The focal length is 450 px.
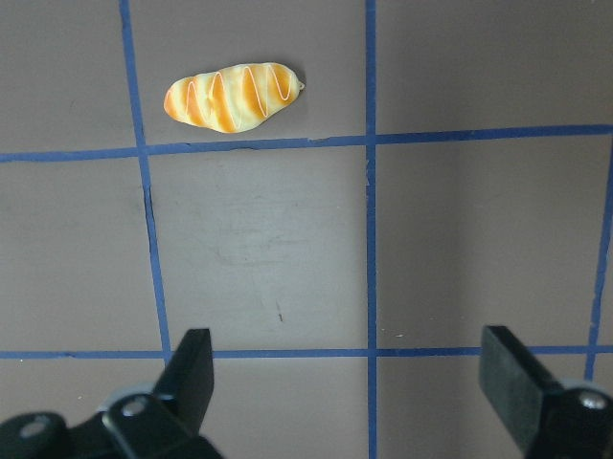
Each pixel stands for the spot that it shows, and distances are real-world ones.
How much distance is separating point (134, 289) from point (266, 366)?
17.7 centimetres

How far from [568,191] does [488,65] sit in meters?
0.152

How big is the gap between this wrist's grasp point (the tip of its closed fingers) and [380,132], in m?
0.327

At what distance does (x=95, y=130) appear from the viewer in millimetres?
471

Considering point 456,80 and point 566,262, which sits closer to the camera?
point 456,80

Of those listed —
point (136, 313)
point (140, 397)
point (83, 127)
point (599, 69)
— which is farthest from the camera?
point (136, 313)

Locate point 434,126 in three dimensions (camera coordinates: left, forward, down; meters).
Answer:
(-0.120, 0.447, -0.101)

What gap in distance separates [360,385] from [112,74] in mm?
435

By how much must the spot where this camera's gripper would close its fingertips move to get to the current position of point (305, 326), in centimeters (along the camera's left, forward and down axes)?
(2.2, 35.1, 7.4)

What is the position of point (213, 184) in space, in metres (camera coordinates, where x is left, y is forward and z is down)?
(0.108, 0.477, -0.047)

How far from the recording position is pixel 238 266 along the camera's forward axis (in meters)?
0.498

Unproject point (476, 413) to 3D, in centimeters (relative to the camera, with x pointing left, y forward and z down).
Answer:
(-18.9, 52.3, 21.7)

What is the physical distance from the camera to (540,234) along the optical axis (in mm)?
466

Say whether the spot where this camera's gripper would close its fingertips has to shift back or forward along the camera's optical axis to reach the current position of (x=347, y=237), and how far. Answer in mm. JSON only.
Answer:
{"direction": "forward", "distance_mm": 322}

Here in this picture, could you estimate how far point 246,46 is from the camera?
440 mm

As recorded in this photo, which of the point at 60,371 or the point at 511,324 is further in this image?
the point at 60,371

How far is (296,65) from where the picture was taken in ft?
1.449

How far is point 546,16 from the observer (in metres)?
0.416

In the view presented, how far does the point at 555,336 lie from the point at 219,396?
0.391 meters

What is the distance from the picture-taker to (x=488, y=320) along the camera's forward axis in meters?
0.493

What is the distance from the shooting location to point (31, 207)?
19.55 inches

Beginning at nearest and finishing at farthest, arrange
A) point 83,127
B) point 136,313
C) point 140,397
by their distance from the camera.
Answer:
point 140,397, point 83,127, point 136,313

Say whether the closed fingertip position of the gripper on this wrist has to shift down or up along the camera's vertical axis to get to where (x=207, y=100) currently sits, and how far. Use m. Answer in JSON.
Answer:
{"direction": "up", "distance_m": 0.159}

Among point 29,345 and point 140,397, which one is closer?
point 140,397

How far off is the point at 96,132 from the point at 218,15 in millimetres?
177

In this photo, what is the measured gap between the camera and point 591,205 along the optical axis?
0.455m

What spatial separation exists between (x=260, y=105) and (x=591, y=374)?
46.4cm
